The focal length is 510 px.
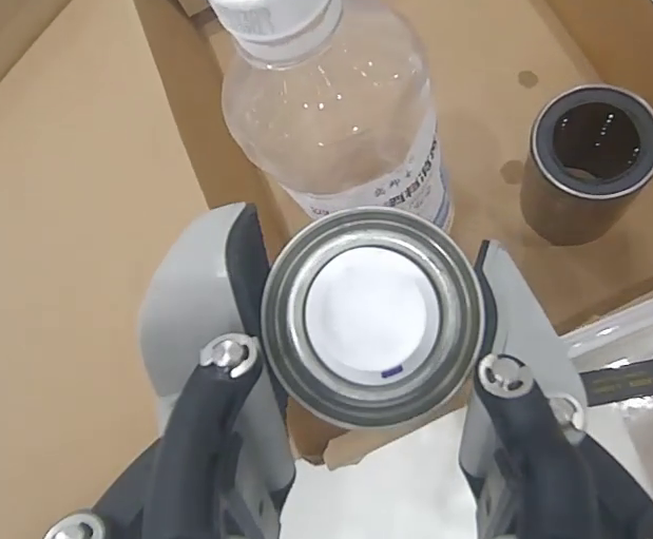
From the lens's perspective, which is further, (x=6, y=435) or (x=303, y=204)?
(x=6, y=435)

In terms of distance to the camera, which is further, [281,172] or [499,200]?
[499,200]

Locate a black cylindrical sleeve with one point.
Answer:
(594, 175)

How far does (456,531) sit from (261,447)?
183mm

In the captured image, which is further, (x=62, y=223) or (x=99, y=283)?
(x=62, y=223)

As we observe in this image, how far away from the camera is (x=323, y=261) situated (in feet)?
0.368

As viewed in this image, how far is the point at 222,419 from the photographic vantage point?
88mm

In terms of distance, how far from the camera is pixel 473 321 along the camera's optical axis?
4.19 inches

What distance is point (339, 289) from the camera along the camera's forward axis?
10.9 centimetres

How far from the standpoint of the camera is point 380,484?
252 millimetres

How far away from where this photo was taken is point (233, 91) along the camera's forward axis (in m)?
0.149

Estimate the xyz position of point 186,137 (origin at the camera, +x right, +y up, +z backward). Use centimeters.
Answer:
(-6.9, 6.5, -25.3)

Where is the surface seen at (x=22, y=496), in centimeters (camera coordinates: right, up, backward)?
(-16.3, -12.1, -28.1)

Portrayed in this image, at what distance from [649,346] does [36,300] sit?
12.70 inches

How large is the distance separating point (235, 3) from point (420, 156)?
0.267 ft

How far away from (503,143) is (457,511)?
0.190 meters

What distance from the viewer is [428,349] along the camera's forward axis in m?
0.104

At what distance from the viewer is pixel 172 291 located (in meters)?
0.112
